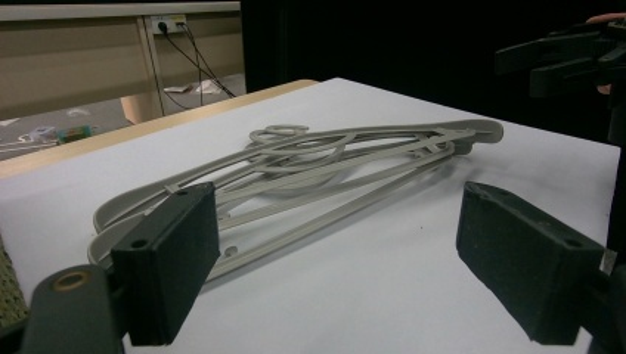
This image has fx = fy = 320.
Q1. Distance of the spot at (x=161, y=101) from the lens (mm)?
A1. About 1639 millimetres

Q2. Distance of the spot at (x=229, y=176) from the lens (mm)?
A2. About 324 millimetres

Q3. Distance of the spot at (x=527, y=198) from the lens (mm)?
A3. About 346 millimetres

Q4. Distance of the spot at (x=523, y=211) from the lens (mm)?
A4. About 78 millimetres

